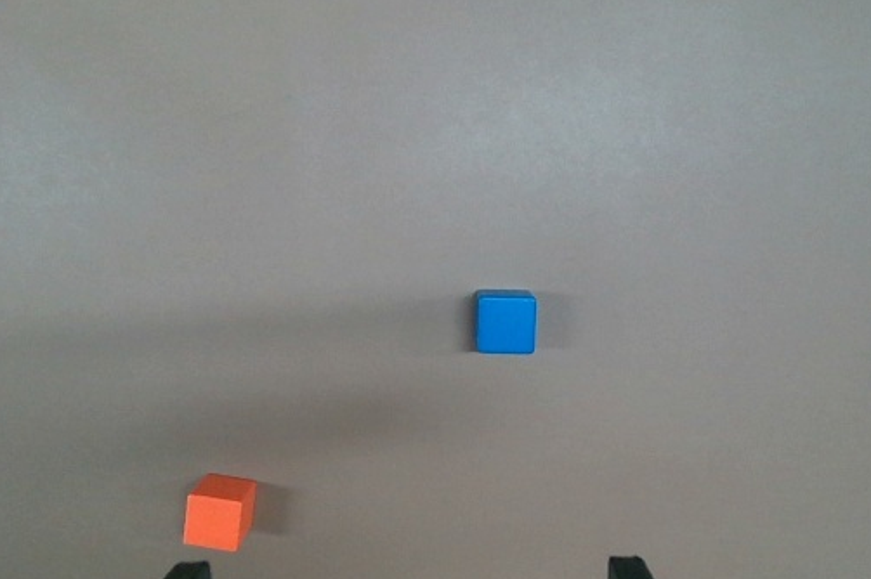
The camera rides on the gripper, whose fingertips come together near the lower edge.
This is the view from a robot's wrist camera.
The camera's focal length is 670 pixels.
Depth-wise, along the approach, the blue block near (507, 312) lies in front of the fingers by 0.410 m.
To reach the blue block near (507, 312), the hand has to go right.
